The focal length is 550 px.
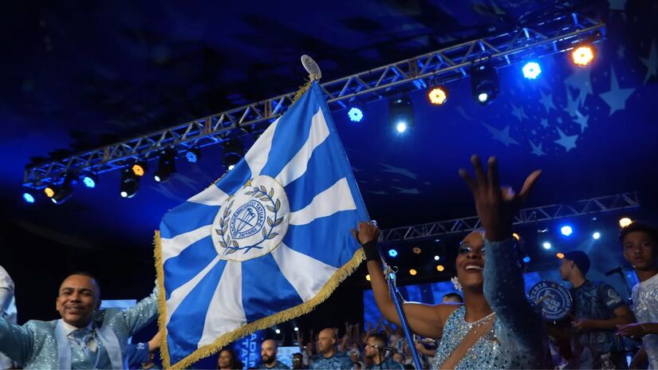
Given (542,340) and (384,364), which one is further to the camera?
(384,364)

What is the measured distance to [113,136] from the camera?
350 inches

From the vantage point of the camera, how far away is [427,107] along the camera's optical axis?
7.60 m

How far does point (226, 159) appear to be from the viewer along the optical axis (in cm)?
801

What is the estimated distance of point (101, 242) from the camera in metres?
12.2

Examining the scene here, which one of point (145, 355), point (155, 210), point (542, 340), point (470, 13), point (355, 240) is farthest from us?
point (155, 210)

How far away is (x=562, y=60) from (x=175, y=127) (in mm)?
5505

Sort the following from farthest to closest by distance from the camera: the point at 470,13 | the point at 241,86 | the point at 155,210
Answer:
the point at 155,210 → the point at 241,86 → the point at 470,13

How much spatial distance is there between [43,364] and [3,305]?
41cm

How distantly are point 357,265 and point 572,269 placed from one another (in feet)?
8.43

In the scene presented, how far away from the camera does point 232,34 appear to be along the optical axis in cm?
649

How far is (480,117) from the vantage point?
773cm

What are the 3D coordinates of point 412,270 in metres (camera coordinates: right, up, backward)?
(2.03, -2.08, -13.32)

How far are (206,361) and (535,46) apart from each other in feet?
37.6

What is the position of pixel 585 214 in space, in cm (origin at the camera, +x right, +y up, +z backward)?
(496, -58, -1062)

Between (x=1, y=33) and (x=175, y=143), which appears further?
(x=175, y=143)

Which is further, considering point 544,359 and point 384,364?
point 384,364

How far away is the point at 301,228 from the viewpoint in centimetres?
297

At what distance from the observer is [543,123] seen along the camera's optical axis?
306 inches

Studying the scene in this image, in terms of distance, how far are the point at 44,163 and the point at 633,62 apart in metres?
9.02

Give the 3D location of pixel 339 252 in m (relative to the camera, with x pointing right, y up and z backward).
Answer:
(0.05, -0.34, -2.77)

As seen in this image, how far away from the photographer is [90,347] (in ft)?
10.2

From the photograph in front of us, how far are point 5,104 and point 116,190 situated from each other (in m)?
3.07
